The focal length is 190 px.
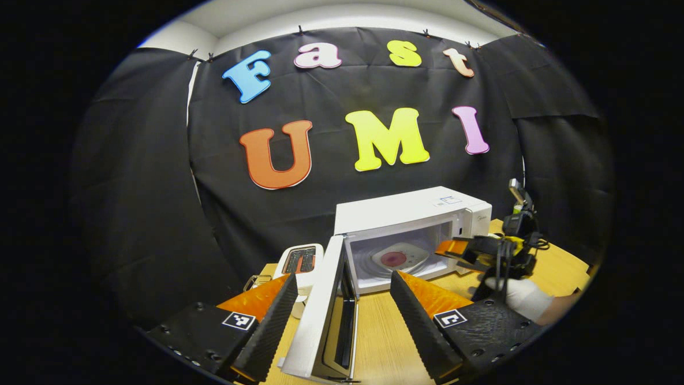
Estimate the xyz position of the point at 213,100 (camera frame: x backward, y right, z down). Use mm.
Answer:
(-604, -607, -497)

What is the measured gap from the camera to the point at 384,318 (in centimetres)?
33.5

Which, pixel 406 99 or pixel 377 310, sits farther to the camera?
pixel 406 99

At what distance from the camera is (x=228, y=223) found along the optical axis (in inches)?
27.19

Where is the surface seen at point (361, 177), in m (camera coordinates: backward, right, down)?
(-0.726, 0.078, -0.068)

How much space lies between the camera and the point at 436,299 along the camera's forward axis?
0.280 ft

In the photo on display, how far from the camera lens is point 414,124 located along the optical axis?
0.713 meters

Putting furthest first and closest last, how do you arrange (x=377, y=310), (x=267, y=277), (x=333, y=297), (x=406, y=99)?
(x=406, y=99), (x=267, y=277), (x=377, y=310), (x=333, y=297)

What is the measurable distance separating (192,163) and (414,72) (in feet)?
3.721

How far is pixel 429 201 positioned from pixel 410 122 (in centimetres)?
45.2

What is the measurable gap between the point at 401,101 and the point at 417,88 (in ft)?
0.444

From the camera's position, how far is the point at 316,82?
2.163ft

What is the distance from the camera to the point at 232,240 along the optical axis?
70.0 centimetres

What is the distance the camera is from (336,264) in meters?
0.264

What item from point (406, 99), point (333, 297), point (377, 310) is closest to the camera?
point (333, 297)

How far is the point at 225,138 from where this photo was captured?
0.642 m

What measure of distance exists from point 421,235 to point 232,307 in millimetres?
579

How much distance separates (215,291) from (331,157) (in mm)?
845

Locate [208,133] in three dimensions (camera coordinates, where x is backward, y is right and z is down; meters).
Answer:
(-0.618, -0.588, -0.299)

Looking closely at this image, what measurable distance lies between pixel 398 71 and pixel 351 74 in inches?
9.03

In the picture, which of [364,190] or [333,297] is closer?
[333,297]

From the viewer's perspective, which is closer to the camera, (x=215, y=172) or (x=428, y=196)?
(x=428, y=196)

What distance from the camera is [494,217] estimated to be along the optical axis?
0.748 m
